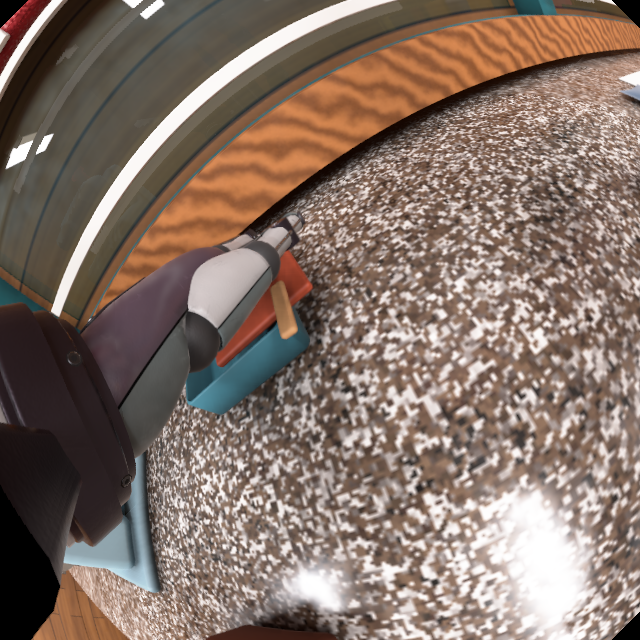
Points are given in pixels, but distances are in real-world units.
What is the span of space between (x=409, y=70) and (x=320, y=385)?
1.281ft

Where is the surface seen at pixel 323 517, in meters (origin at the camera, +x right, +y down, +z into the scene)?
(0.002, 0.126, 0.134)

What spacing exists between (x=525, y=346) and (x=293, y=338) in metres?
0.158

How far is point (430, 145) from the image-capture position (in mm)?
255

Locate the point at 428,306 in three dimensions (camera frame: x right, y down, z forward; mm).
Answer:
(74, -9, 168)

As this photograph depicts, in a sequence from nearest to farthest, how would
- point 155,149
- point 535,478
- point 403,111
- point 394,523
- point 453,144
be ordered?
1. point 535,478
2. point 394,523
3. point 155,149
4. point 453,144
5. point 403,111

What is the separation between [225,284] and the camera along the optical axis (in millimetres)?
89

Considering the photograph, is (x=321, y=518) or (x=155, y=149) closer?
(x=321, y=518)

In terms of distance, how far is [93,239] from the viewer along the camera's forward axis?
0.794 ft

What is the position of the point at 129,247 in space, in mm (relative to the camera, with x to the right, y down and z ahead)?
(-340, -130, 367)

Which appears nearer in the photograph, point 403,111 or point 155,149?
point 155,149

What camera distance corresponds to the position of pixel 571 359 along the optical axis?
0.097m

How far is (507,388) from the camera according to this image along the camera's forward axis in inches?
4.53

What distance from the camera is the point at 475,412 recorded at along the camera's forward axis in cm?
12.0

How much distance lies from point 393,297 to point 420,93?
1.005 feet

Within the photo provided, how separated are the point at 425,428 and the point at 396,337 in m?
0.064

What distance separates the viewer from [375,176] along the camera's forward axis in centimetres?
27.9

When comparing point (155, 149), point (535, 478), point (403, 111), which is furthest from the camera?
point (403, 111)

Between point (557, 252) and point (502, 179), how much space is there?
9.7 centimetres

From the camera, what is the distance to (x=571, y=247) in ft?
0.385

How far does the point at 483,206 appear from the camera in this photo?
176mm

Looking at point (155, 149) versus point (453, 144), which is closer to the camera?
point (155, 149)

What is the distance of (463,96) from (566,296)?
1.360 feet
